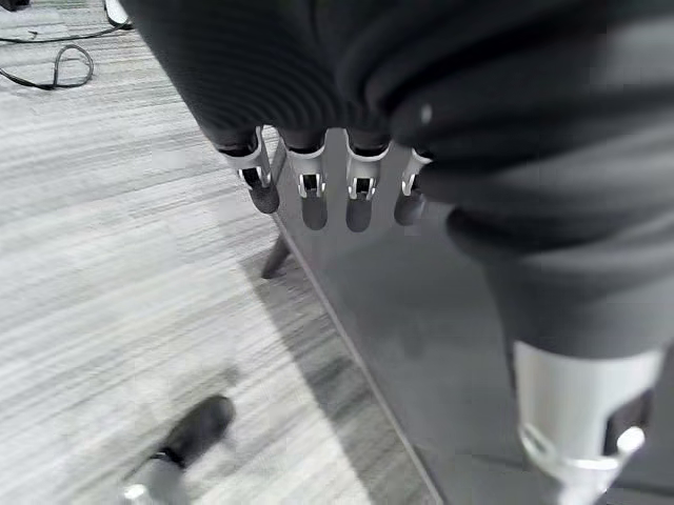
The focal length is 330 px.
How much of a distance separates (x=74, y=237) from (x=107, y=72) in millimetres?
381

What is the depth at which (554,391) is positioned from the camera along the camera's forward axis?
6.0 cm

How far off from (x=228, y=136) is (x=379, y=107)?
2.26 inches

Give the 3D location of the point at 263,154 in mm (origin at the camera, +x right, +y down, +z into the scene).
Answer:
(-33, -48, 135)

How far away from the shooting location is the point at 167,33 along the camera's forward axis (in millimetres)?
60

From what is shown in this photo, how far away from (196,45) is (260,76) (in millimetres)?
12

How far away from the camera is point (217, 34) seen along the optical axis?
0.06 m

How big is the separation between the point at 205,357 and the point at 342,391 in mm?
263

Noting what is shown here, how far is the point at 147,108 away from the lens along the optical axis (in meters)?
0.68

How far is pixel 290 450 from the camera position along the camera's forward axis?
0.58m

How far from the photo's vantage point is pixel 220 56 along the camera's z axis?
64mm

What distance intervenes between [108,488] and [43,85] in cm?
73.5

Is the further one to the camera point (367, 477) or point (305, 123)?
point (367, 477)

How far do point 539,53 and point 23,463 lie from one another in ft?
2.20

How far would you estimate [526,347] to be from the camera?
2.51 inches

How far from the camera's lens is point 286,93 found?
0.239 feet

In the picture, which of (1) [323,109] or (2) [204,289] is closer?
(1) [323,109]

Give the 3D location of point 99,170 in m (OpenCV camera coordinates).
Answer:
(-0.453, -0.186, 0.611)

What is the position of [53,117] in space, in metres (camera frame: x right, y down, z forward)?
(-0.551, -0.292, 0.622)

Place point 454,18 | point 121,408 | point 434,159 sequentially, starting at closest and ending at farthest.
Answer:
1. point 454,18
2. point 434,159
3. point 121,408

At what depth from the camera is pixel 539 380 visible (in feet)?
0.20

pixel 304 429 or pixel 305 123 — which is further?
pixel 304 429

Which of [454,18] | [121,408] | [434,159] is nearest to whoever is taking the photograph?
[454,18]
